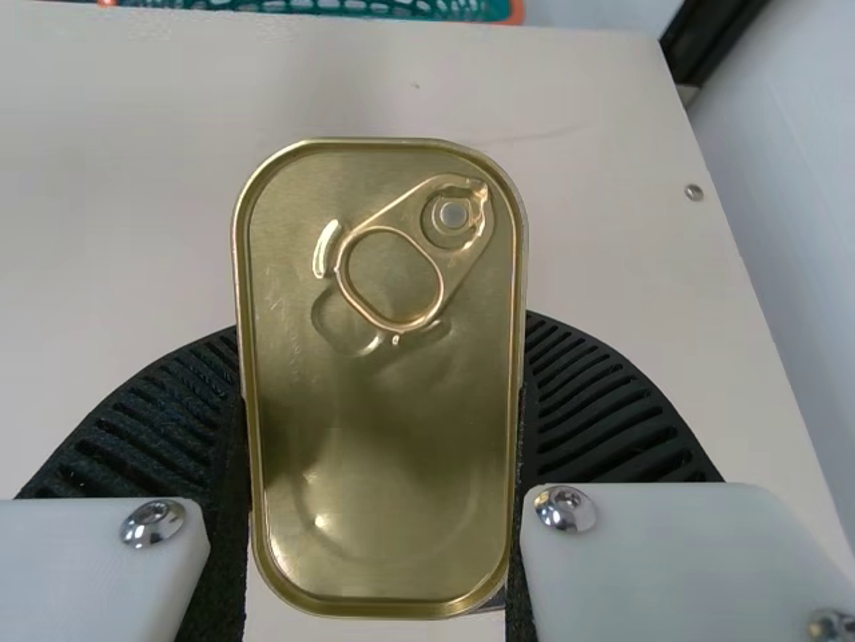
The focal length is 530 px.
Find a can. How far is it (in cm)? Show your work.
Pixel: (378, 248)
Edges: (242, 379), (520, 379)
Size in the image = 520 - 242 = 278 px
True size: about 4.8 cm
Depth = focal length * true size / size in the image = 530 * 4.8 / 278 = 9.2 cm
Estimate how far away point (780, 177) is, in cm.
40.0
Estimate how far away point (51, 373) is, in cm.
28.4
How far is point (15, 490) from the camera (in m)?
0.259
